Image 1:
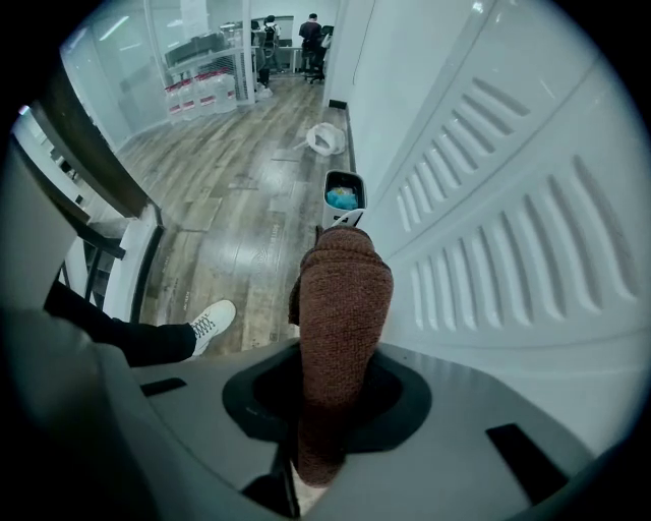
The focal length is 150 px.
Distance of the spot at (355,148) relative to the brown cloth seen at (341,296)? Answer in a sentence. Measured in 3D, the distance from the brown cloth seen at (341,296) to the spot at (355,148) is 113.2 centimetres.
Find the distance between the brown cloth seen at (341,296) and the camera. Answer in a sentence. From where the picture was taken, the brown cloth seen at (341,296) is about 7.7 centimetres away.
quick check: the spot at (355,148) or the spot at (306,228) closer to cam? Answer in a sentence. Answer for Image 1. Looking at the spot at (355,148) and the spot at (306,228), what sits nearer the lens is the spot at (306,228).
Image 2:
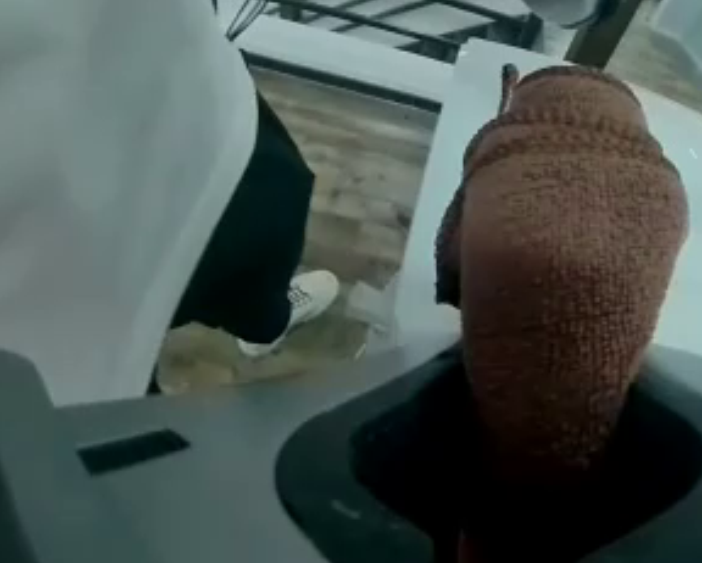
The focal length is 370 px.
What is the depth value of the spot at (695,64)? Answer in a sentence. The spot at (695,64) has a depth from the camera of 194.2 centimetres.
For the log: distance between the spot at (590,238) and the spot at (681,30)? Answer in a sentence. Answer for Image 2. The spot at (590,238) and the spot at (681,30) are 453.8 centimetres apart.
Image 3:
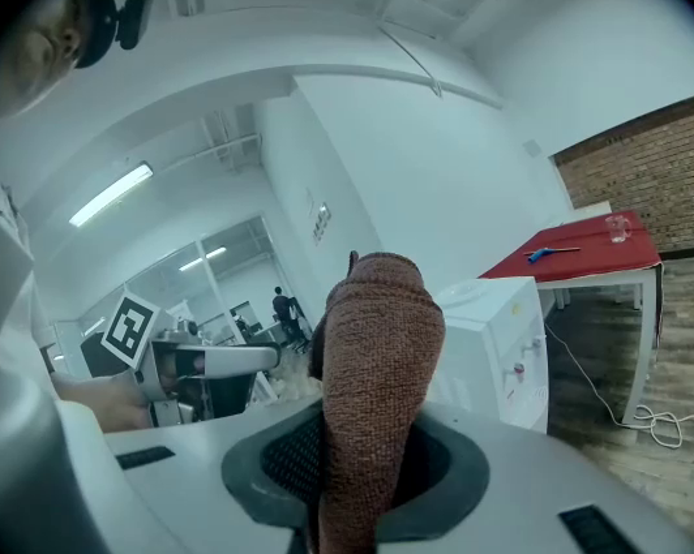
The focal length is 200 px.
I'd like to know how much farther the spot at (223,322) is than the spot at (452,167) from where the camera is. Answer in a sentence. Depth-wise, the spot at (223,322) exceeds the spot at (452,167) by 127.9 centimetres.
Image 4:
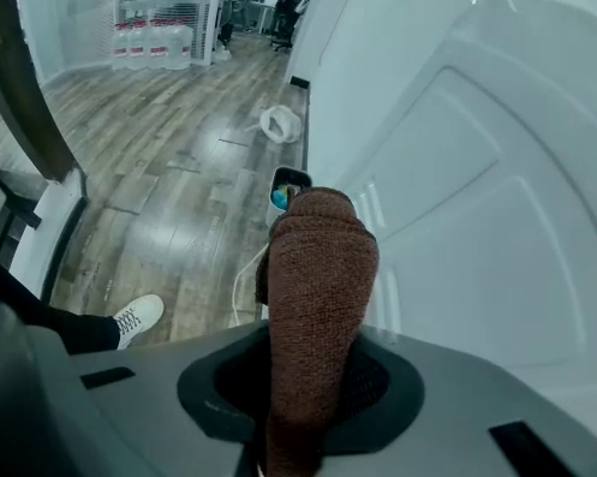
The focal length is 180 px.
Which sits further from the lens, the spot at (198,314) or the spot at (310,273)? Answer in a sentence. Of the spot at (310,273) and the spot at (198,314), the more remote from the camera is the spot at (198,314).
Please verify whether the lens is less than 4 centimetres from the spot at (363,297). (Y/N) N
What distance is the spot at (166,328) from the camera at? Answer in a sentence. From the viewpoint of this photo, the spot at (166,328) is 54.2 centimetres away.
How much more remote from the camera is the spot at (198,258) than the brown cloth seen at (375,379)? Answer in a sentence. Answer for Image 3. The range offset of the spot at (198,258) beyond the brown cloth seen at (375,379) is 221.2 centimetres.
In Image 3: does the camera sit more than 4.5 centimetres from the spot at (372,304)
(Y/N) Y
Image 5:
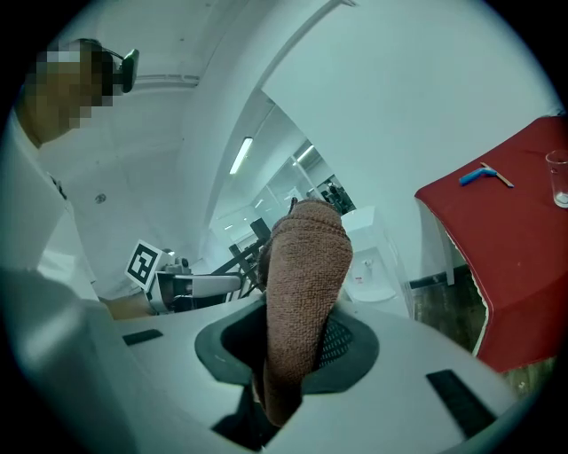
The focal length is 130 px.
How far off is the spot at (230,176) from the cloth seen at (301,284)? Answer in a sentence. The spot at (230,176) lies at a distance from the cloth seen at (301,284) of about 434.8 centimetres.
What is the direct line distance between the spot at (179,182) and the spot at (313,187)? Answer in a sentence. From the spot at (179,182) to the spot at (313,187) it is 322.2 centimetres.
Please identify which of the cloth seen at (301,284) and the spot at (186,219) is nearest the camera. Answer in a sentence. Looking at the cloth seen at (301,284) and the spot at (186,219), the camera sits closer to the cloth seen at (301,284).
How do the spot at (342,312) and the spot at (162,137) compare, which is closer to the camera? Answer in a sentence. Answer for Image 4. Of the spot at (342,312) and the spot at (162,137), the one in front from the camera's view is the spot at (342,312).
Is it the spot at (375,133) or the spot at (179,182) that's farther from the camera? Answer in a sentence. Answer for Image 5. Looking at the spot at (375,133) and the spot at (179,182), the one further back is the spot at (179,182).
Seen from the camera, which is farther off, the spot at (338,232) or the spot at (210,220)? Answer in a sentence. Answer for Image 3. Between the spot at (338,232) and the spot at (210,220), the greater distance from the camera belongs to the spot at (210,220).
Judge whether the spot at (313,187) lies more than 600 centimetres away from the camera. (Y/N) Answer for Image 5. N
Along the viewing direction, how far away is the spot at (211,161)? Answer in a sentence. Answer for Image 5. Looking through the camera, the spot at (211,161) is about 161.4 centimetres away.
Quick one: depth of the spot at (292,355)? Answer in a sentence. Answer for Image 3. From where the picture was taken, the spot at (292,355) is about 406.4 centimetres away.
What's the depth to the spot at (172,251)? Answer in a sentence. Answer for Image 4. The range from the camera to the spot at (172,251) is 65.7 centimetres.
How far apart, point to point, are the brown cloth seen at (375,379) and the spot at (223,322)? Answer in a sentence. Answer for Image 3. The distance separating the brown cloth seen at (375,379) and the spot at (223,322) is roughly 278.1 centimetres.
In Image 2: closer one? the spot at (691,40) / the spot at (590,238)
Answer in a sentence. Comparing the spot at (691,40) and the spot at (590,238), the smaller distance from the camera belongs to the spot at (590,238).
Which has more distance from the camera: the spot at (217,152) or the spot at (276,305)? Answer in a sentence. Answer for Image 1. Looking at the spot at (276,305) and the spot at (217,152), the one further back is the spot at (217,152).
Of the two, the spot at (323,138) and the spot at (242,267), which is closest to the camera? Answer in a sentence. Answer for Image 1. Of the spot at (323,138) and the spot at (242,267), the lower depth value goes to the spot at (242,267).
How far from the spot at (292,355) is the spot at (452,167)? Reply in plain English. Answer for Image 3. Straight-line distance, the spot at (452,167) to the spot at (292,355): 427.2 centimetres.
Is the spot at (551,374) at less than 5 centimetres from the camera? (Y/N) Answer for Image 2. N
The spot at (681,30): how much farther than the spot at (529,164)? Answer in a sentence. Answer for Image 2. Depth-wise, the spot at (681,30) exceeds the spot at (529,164) by 203.1 centimetres.
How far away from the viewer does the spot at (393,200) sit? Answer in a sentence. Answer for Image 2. The image puts the spot at (393,200) at a depth of 131.6 centimetres.
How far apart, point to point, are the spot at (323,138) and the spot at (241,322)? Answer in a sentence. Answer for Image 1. The straight-line distance between the spot at (323,138) and the spot at (241,322) is 131.0 centimetres.
